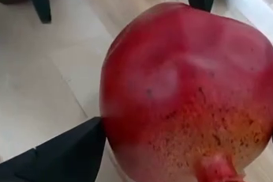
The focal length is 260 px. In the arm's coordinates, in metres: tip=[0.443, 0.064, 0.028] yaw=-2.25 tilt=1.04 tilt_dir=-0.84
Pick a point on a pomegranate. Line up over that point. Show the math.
Pomegranate: pixel (189, 95)
Where the gripper would land: (191, 128)
Error right in the image ~ -0.013 m
Error up in the image ~ -0.006 m (measured parallel to the ground, though from here the point appears above the landing spot)
Image right, in the arm's axes = (cos(yaw), sin(yaw)) = (cos(-2.25), sin(-2.25)) = (-0.628, -0.778)
Image up, in the arm's axes = (-sin(yaw), cos(yaw)) = (0.778, -0.628)
Move = error right * image right + error up * image up = -0.013 * (-0.628, -0.778) + (-0.006) * (0.778, -0.628) = (0.003, 0.014) m
New position = tip + move = (0.443, 0.064) + (0.003, 0.014) = (0.446, 0.078) m
Distance to move = sqrt(0.003**2 + 0.014**2) = 0.014 m
Lined up before the move (within 0.02 m)? 0.014 < 0.02, so yes
